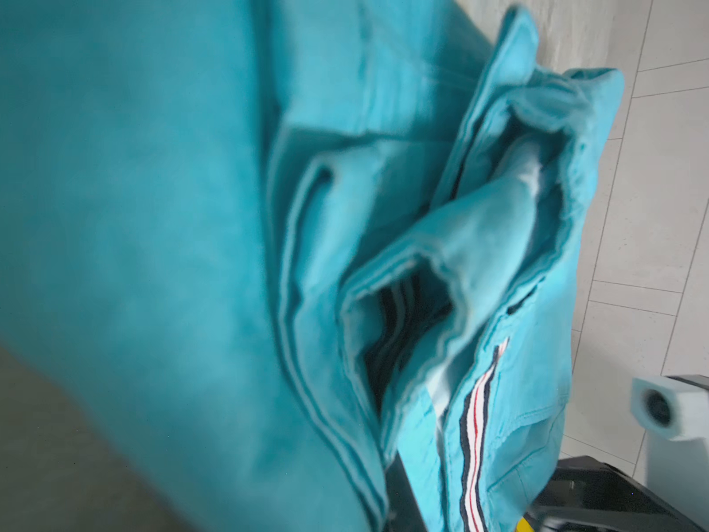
### Where along the depth axis is the spot at pixel (607, 189), counting from the camera?
(A) 1574 millimeters (B) 543 millimeters (C) 319 millimeters (D) 925 millimeters
B

### i need the depth for the spot at pixel (701, 347)
(A) 466 millimeters (B) 2849 millimeters (C) 852 millimeters (D) 1558 millimeters
A

### Looking at this photo, what's the depth of the spot at pixel (708, 21)?
(A) 457 millimeters (B) 897 millimeters
A

